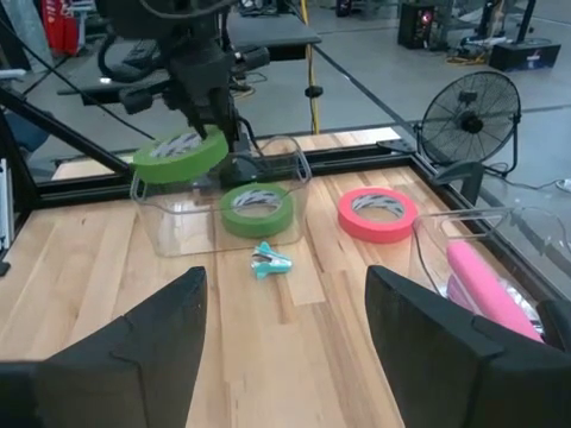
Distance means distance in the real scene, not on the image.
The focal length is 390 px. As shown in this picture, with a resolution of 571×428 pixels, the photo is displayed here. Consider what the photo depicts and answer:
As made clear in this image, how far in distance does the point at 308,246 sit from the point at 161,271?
220 millimetres

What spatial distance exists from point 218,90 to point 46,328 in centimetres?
36.4

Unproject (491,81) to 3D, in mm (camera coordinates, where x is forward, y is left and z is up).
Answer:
(2250, -1151, 743)

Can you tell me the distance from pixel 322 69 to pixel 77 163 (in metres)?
4.044

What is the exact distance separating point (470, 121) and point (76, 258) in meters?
2.291

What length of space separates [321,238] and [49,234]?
1.479ft

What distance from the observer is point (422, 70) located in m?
4.285

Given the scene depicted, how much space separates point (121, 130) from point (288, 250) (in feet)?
9.217

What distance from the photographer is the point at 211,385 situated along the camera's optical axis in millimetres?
400

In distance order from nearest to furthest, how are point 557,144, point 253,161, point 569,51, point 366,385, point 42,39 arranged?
point 366,385 < point 253,161 < point 557,144 < point 42,39 < point 569,51

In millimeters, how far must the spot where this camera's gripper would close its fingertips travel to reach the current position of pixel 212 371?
350

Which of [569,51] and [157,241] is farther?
[569,51]

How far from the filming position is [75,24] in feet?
13.237

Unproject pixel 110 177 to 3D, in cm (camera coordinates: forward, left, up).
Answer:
(71.3, 33.7, 7.0)

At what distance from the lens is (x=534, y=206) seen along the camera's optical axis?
2172 mm

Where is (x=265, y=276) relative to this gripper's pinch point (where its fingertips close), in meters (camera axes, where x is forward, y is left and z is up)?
(0.423, 0.029, -0.067)

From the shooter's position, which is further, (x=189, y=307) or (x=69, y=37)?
(x=69, y=37)

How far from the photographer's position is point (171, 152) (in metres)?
0.478

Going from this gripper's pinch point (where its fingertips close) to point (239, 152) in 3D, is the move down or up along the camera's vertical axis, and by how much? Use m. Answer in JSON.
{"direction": "up", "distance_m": 0.130}

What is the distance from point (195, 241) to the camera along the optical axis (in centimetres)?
55.8

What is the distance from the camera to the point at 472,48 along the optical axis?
454.5 cm

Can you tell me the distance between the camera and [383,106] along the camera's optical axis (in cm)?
344.8

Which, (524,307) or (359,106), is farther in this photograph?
(359,106)

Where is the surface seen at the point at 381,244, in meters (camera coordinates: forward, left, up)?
(0.587, -0.141, -0.045)

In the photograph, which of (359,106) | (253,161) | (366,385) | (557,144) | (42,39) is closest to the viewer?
(366,385)

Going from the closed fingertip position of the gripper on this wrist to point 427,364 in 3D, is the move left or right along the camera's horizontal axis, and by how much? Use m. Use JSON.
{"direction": "right", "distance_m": 0.026}

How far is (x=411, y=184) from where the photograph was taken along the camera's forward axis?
0.724 metres
